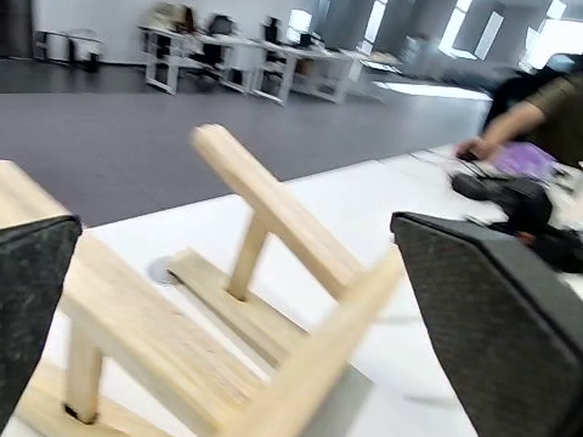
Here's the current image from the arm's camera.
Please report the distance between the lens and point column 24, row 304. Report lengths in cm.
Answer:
8.0
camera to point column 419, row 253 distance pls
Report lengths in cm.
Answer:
9.7
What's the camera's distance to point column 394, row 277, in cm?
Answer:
30.2
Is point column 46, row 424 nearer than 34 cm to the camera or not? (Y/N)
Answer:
Y.
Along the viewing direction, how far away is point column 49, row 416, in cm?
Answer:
23.0
